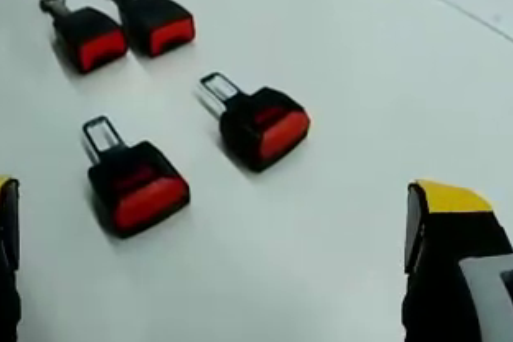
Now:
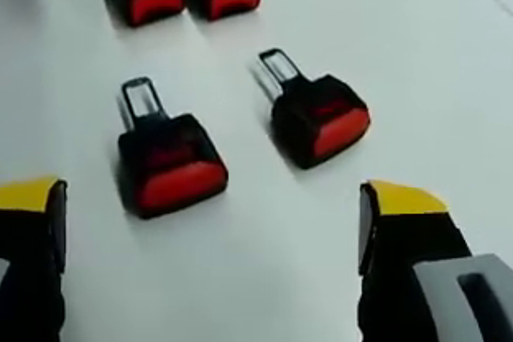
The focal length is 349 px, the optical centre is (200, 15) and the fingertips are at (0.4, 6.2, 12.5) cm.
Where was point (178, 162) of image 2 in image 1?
[143, 183]
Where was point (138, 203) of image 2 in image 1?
[115, 224]
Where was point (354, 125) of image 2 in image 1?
[295, 127]
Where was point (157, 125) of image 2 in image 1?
[119, 155]
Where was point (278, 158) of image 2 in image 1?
[232, 167]
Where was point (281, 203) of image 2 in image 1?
[241, 206]
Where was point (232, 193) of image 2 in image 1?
[196, 203]
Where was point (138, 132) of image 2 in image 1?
[104, 164]
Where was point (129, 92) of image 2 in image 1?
[89, 131]
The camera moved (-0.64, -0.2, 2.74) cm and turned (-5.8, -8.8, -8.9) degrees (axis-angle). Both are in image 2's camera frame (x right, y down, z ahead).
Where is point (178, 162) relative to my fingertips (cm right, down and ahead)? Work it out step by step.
In image 1: (143, 183)
Lens distortion: too large to triangulate
Estimated depth ≈ 16.6 cm
Right of the camera ≈ -1.1 cm
Down from the camera ≈ 7.5 cm
Offset = (right, down, depth) - fingertips = (-1.1, 7.5, 16.6) - (0.4, 6.2, 12.5) = (-1.5, 1.3, 4.1) cm
Would closing now pinch that exact spot? no
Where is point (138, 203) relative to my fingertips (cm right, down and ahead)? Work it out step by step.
In image 1: (115, 224)
Lens distortion: too large to triangulate
Estimated depth ≈ 15.8 cm
Right of the camera ≈ -3.1 cm
Down from the camera ≈ 9.6 cm
Offset = (right, down, depth) - fingertips = (-3.1, 9.6, 15.8) - (0.4, 6.2, 12.5) = (-3.5, 3.4, 3.3) cm
Would closing now pinch that exact spot? no
